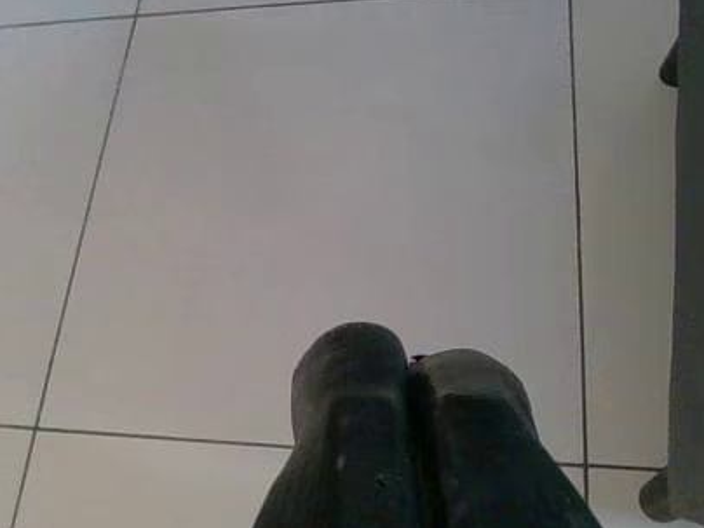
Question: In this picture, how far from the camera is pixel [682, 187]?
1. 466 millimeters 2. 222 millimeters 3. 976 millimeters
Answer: 1

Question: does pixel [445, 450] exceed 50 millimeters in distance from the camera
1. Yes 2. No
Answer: 1

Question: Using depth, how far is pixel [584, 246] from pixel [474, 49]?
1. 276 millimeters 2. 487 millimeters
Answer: 1

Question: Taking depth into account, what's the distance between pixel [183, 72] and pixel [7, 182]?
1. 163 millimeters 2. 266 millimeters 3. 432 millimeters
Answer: 2

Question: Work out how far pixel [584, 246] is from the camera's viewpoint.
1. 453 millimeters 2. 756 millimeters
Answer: 2

